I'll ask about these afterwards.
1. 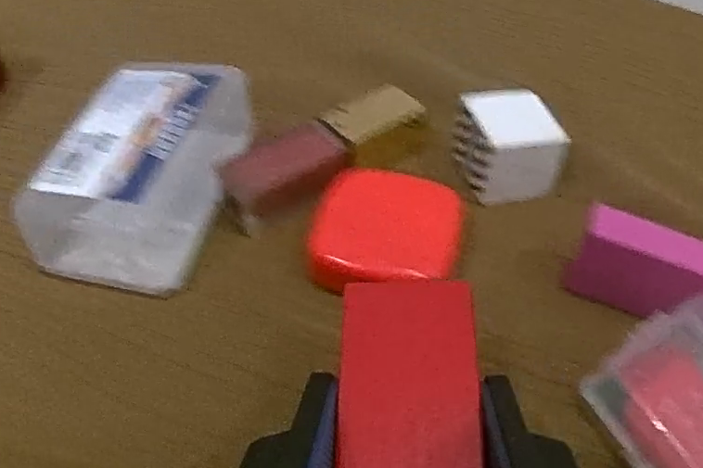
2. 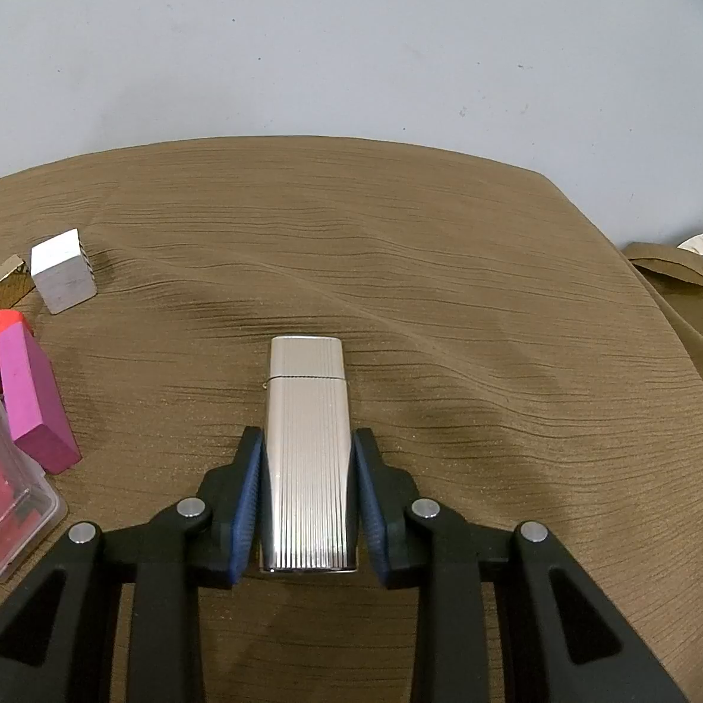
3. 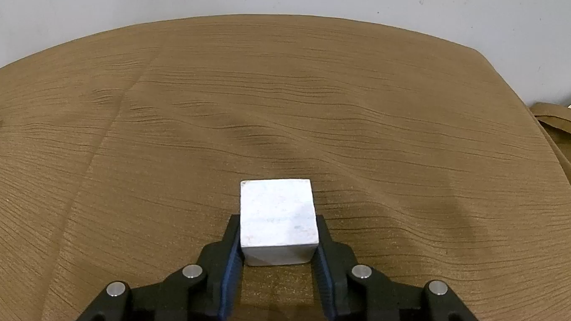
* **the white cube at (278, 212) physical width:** 1.2 in
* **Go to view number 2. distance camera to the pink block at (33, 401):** 4.1 in
